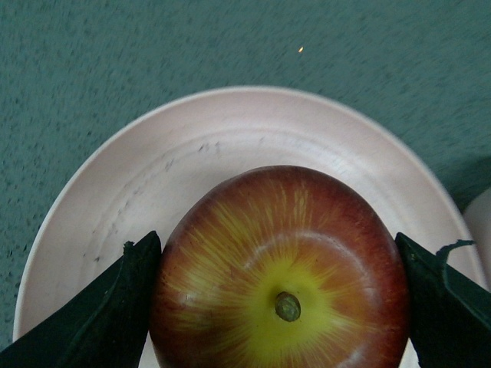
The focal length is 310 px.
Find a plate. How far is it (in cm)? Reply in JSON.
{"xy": [142, 180], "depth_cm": 16.7}
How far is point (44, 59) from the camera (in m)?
0.200
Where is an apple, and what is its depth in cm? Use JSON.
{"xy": [281, 274], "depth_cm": 7.4}
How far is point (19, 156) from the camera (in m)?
0.178
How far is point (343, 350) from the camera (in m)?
0.071
